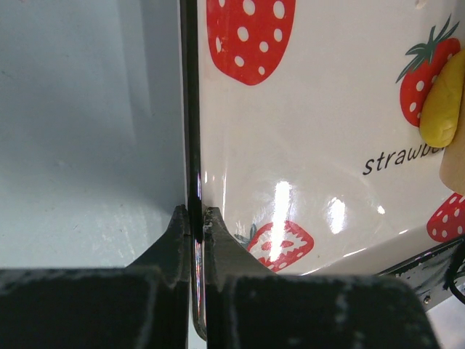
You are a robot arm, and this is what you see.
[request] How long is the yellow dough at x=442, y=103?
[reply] I'd put the yellow dough at x=442, y=103 at 5 centimeters.
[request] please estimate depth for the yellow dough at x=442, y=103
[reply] The depth is 18 centimeters.
